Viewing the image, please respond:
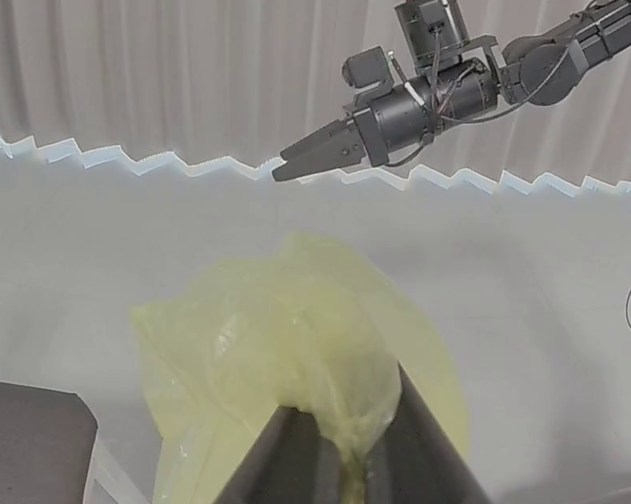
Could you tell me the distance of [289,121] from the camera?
143.5 centimetres

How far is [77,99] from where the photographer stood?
136.0cm

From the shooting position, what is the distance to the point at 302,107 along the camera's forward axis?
1.387m

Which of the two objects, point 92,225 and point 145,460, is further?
point 92,225

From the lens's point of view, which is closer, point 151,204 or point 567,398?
point 567,398

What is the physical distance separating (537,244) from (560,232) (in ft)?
0.474

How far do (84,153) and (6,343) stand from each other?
891mm

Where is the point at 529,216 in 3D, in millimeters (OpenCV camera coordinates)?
(800, -106, 1453)

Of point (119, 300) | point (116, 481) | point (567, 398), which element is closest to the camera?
point (116, 481)

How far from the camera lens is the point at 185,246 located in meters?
1.224

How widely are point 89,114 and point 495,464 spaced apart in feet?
5.455

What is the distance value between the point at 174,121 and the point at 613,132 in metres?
1.775

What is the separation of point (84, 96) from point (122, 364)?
102.5 cm

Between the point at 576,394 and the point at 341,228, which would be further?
the point at 341,228

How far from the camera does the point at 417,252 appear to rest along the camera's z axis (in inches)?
50.46

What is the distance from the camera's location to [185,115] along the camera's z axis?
140.3 centimetres

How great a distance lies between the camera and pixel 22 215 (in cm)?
124.3

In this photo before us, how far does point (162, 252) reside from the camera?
1.199 metres

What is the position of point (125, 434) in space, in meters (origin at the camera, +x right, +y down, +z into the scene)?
(-0.374, 0.378, 0.799)

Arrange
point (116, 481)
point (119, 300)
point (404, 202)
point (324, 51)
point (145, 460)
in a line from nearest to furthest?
point (116, 481) < point (145, 460) < point (119, 300) < point (324, 51) < point (404, 202)

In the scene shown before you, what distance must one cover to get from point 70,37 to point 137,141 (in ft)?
1.502

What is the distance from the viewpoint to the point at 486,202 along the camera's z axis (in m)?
1.509

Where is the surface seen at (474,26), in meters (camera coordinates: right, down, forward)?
(0.522, -0.711, 1.147)
